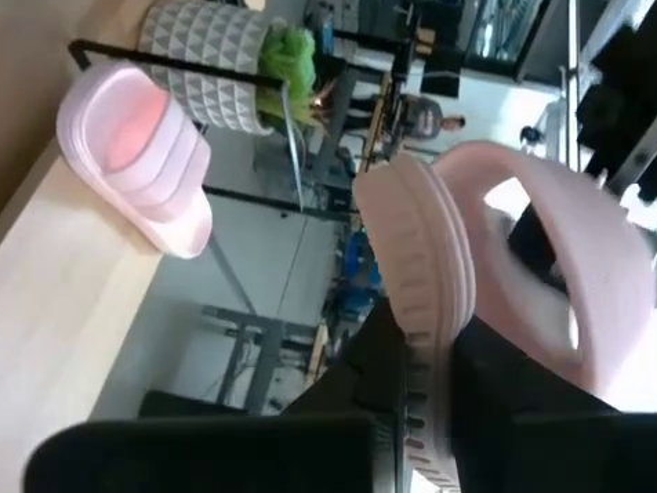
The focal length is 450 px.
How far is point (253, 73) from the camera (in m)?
0.443
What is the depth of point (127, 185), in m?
0.340
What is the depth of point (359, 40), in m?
4.656
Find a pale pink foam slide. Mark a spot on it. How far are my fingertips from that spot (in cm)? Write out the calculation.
Where the fingertips would meet: at (431, 318), depth ≈ 10.9 cm
Pale pink foam slide: at (135, 149), depth ≈ 33.9 cm
Ahead = object depth - fingertip depth = 33.9 - 10.9 = 23.0 cm
Right of the fingertips ≈ -20.1 cm
Down from the fingertips ≈ -8.8 cm
Total distance = √(ahead² + right² + down²) = √(23.0² + (-20.1)² + (-8.8)²) = 31.8 cm
